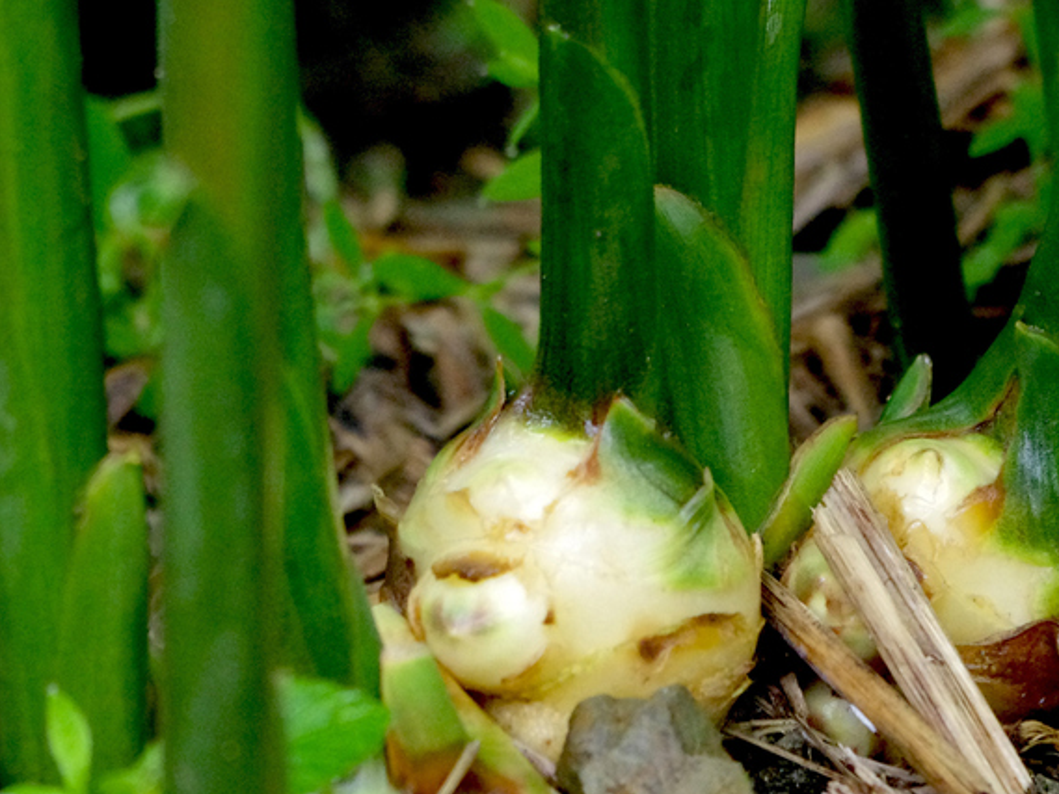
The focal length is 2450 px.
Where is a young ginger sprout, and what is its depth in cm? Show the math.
Position in the image: (577, 568)
Edge pixels: (404, 516), (756, 623)
Size in pixels = √((756 - 404)² + (623 - 516)²) = 368 px
True size ≈ 4.5 cm
Depth = focal length · true size / size in pixels = 2450 · 4.5 / 368 = 30.0 cm
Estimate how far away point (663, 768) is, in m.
0.29
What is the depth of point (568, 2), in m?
0.29
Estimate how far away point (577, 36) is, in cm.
29.1
